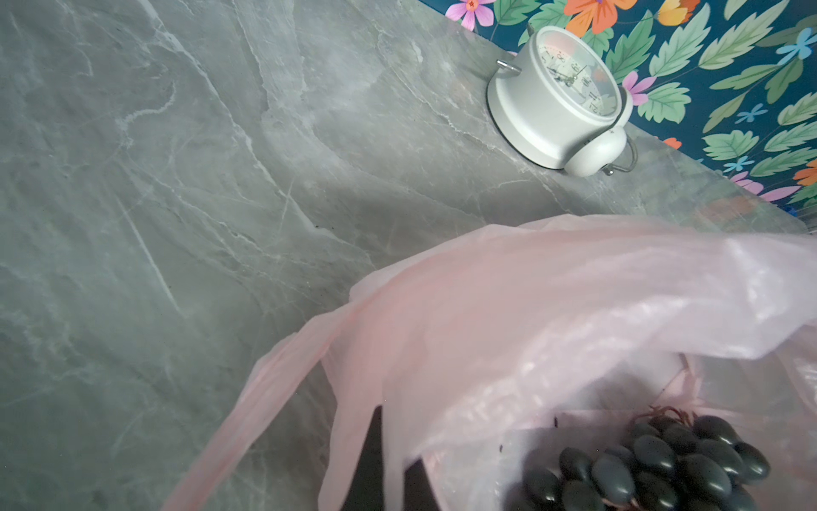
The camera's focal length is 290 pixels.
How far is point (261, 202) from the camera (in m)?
0.167
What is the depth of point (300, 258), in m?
0.165
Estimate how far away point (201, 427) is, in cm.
12.5
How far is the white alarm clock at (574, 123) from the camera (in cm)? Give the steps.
Real size ≈ 11.9 cm
Opposite edges: (517, 55), (608, 163)
Apparent size = √((608 - 517)² + (163 - 55)²) = 141 px
Distance = focal length · real size / apparent size = 290 · 11.9 / 141 = 24.5 cm
